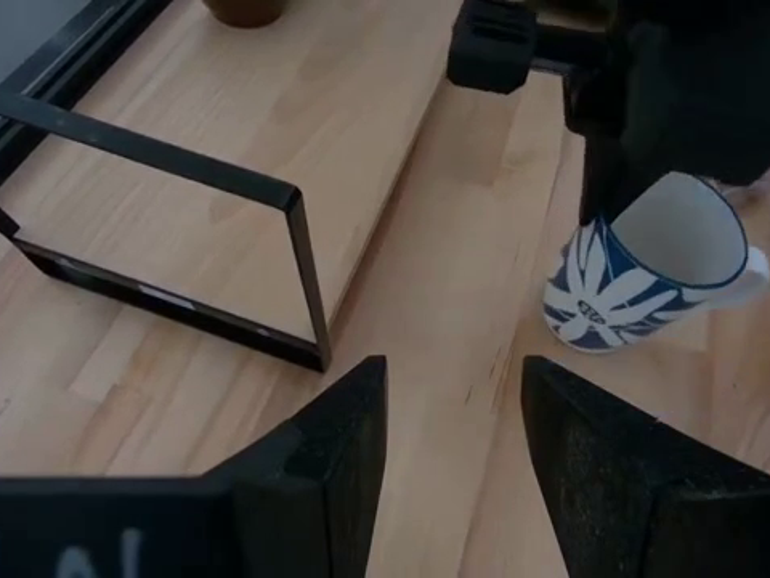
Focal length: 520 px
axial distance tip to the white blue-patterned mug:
203 millimeters.
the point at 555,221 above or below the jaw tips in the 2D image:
Above.
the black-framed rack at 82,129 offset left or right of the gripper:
126 millimeters left.
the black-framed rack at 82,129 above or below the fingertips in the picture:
Above.
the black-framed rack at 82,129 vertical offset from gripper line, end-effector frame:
48 millimeters up.
